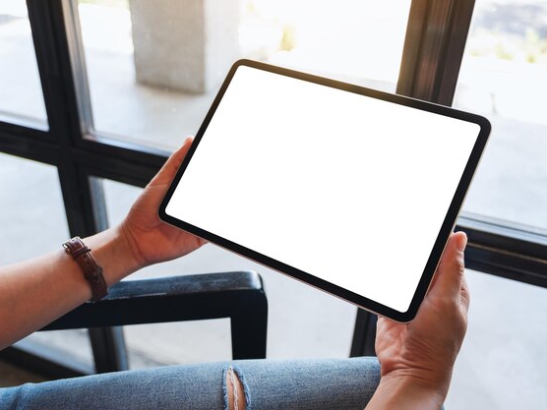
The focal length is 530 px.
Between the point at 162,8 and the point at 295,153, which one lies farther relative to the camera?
the point at 162,8

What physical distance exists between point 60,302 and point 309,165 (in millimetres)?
372

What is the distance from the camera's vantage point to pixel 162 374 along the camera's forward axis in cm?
72

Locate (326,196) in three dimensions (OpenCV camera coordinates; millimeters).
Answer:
(59, -10, 596)

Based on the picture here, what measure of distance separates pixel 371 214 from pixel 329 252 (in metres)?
0.06

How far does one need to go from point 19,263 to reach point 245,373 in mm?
338

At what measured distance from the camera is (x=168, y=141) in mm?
961

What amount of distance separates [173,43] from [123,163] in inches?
9.1

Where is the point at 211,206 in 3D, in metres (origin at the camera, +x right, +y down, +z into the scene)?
(-0.08, 0.00, 0.64)

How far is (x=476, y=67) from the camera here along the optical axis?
73cm

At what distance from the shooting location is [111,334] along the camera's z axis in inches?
46.8

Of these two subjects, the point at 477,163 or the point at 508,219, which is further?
the point at 508,219

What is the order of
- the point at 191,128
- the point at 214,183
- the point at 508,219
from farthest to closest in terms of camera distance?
1. the point at 191,128
2. the point at 508,219
3. the point at 214,183

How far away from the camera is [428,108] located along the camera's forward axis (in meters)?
0.56

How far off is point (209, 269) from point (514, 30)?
0.74m

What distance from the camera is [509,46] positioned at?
0.71 m

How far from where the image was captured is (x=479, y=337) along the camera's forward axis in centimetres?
96

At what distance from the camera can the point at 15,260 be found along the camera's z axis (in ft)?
4.42

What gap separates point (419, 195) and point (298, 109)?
0.17 metres

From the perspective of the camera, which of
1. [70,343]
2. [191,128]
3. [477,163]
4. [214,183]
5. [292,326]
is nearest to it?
[477,163]

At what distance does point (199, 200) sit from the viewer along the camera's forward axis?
652 mm

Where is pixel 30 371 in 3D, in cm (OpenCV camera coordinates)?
(-65, 44, 139)

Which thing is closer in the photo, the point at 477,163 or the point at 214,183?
the point at 477,163
